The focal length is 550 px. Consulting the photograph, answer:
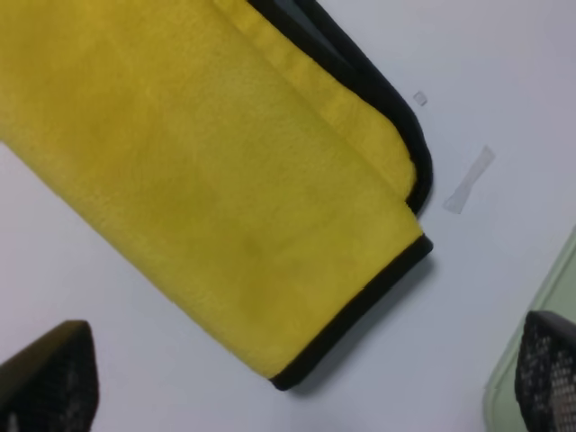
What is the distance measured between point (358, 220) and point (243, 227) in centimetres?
5.7

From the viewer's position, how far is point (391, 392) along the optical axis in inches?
11.78

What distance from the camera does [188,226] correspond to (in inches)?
10.40

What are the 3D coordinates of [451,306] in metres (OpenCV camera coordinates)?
(0.088, 0.049, 0.301)

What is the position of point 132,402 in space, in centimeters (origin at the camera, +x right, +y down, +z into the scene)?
(-8.2, 9.7, 28.9)

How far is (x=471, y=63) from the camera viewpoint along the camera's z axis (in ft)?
0.981

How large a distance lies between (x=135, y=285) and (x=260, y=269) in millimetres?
71

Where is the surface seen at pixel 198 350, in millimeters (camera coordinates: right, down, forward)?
(-49, 71, 291)

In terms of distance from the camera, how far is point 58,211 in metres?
0.284

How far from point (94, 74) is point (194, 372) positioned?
0.158m

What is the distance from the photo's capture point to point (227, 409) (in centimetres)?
29.3

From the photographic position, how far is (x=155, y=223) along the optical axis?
26.1 centimetres

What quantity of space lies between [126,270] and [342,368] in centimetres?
12.6

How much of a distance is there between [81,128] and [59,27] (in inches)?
1.94

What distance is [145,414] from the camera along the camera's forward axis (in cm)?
28.9

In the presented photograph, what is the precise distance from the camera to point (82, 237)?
0.934ft

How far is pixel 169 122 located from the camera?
10.59 inches

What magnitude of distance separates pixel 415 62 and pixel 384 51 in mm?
18
